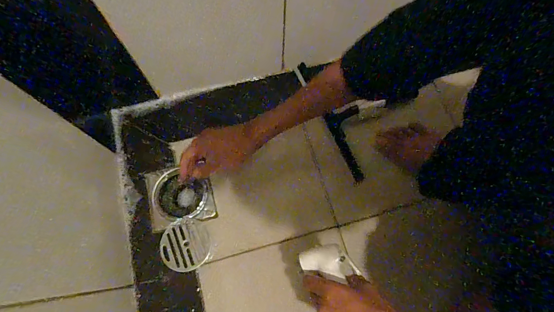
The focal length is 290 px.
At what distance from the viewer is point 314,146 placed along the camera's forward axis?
0.56 m

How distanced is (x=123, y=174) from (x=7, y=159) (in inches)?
6.69

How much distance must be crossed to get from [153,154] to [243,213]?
0.22m

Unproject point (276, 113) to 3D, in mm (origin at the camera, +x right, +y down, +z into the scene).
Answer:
(-1, -80, 558)

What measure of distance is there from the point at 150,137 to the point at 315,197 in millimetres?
355

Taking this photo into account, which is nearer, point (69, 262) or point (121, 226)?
point (69, 262)

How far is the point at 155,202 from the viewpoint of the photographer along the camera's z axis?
0.57 meters

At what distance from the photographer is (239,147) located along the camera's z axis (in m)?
0.57

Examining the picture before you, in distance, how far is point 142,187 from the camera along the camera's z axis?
0.57 metres

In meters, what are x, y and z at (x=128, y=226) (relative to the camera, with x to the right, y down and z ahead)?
(-0.269, 0.127, 0.537)

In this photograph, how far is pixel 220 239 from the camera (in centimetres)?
53.6

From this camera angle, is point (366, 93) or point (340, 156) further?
point (340, 156)

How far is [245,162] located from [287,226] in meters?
0.14

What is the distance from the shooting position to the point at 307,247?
0.53 meters

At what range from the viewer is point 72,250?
48.5 centimetres

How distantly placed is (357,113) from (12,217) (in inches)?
22.97

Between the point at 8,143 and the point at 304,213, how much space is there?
51.0 cm

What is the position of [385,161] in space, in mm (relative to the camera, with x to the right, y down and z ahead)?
(198, 9, 536)

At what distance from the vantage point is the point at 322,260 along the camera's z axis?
39.7 centimetres

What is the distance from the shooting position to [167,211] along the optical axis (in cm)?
56.6
